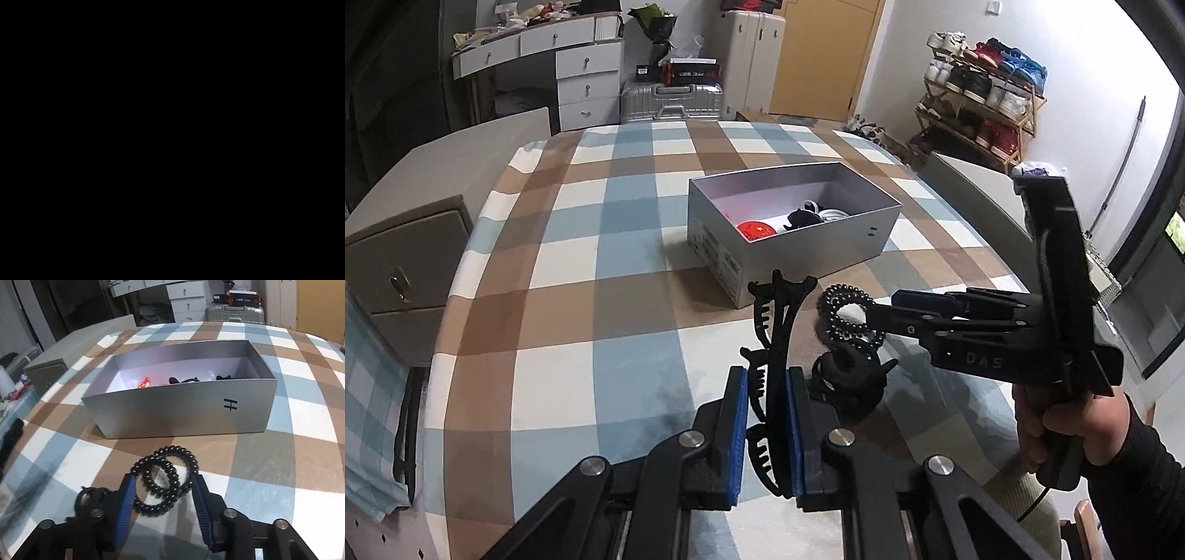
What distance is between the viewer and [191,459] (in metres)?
0.154

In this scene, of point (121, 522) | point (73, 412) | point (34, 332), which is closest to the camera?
point (121, 522)

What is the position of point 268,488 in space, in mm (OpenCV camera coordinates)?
(82, 56, 126)

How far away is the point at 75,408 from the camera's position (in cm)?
27.1

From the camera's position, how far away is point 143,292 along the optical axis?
5.738 ft

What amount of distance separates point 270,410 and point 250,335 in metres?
0.304

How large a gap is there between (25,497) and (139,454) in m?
0.172

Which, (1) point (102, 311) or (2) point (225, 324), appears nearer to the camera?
(2) point (225, 324)

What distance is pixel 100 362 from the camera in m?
0.399

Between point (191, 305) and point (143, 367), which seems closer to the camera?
point (143, 367)

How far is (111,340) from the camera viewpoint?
0.501 meters

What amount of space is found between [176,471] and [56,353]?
0.582m

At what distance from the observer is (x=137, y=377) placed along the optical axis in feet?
0.806

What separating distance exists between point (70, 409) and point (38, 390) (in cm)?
56.5

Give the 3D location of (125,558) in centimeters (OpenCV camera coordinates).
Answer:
(-3.6, 10.9, 10.4)

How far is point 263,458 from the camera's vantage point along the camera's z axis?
0.147 metres

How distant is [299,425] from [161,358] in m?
0.189

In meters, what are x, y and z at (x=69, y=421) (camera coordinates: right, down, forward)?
(-0.163, -0.001, 0.249)

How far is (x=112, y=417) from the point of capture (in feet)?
0.572

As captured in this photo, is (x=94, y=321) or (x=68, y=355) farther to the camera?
(x=94, y=321)

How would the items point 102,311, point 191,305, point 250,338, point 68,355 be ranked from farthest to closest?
point 102,311 > point 191,305 > point 68,355 > point 250,338

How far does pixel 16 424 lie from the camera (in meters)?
0.099

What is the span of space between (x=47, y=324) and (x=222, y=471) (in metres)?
3.131
